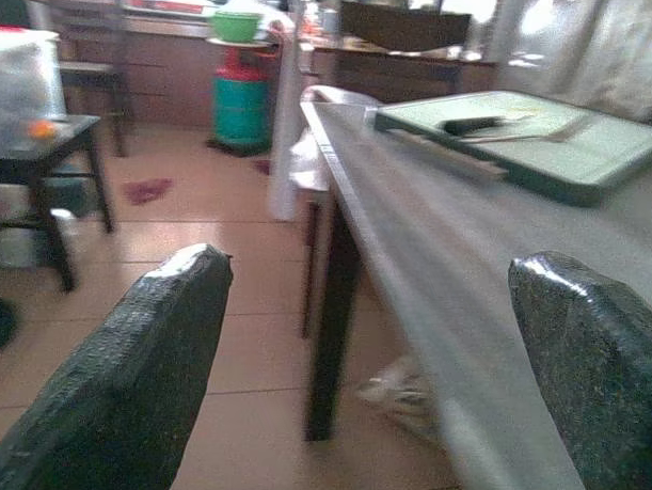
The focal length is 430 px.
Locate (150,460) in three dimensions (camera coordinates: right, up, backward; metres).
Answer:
(-0.027, -0.034, -0.068)

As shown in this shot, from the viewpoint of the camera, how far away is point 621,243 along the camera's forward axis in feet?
1.10

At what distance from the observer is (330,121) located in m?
0.58

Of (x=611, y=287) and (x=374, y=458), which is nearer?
(x=611, y=287)

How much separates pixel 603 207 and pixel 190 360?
43.3cm

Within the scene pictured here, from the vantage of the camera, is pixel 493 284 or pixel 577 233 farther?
pixel 577 233

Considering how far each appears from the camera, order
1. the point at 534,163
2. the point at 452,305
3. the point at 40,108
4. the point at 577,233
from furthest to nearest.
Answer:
the point at 40,108 > the point at 534,163 > the point at 577,233 > the point at 452,305

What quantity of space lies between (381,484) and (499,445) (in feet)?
2.64

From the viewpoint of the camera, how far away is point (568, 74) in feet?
3.30

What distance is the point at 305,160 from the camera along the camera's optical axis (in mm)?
1049

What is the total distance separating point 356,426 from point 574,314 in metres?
0.98

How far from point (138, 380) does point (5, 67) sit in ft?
4.32

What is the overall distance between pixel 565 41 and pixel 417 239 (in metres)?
0.99

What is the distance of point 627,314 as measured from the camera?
0.07m

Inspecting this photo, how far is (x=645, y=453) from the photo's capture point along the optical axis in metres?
0.06

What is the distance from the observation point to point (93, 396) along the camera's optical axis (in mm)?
56

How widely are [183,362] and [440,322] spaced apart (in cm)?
18.4

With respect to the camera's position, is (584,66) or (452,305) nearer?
(452,305)

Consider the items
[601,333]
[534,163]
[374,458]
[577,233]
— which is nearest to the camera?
[601,333]

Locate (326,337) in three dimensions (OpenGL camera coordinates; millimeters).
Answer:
(0, -165, -774)

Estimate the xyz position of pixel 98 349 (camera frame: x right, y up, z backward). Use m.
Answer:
(-0.033, -0.015, -0.063)

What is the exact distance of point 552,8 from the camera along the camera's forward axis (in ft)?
3.55

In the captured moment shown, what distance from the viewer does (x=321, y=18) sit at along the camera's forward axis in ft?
4.24
